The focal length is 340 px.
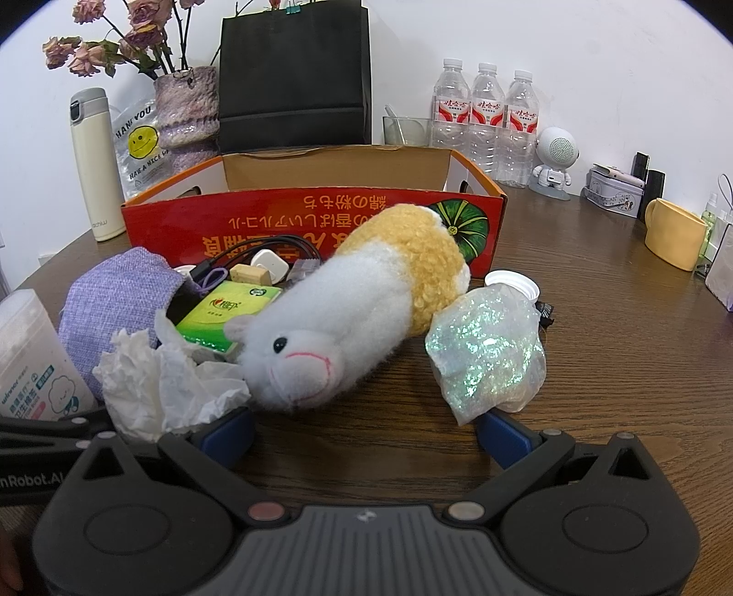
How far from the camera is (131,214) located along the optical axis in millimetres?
235

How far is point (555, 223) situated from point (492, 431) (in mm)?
392

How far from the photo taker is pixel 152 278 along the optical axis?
0.657 ft

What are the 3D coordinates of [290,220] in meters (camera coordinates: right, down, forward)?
(-0.059, -0.082, 0.241)

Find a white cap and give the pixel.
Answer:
(513, 282)

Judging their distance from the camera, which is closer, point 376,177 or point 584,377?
point 584,377

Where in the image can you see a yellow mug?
(674, 234)

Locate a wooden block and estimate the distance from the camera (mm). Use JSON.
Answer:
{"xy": [250, 275], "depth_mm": 228}

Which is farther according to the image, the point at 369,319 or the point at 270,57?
the point at 270,57

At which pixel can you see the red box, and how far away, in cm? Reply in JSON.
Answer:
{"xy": [316, 220], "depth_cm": 24.1}

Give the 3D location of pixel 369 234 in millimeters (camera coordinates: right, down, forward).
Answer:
(0, -39, 134)

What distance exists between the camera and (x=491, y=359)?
11.9 centimetres

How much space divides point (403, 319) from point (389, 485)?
69mm

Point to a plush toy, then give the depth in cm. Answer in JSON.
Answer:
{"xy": [353, 307], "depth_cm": 12.5}

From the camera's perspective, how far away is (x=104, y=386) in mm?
117

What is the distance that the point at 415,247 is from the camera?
0.432 feet

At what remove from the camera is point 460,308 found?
0.131m

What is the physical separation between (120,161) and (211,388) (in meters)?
0.732

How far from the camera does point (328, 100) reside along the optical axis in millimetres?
433

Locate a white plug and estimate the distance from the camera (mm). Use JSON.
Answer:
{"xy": [270, 264], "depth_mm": 243}

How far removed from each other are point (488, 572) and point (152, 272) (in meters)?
0.251

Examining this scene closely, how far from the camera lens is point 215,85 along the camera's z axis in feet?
1.495
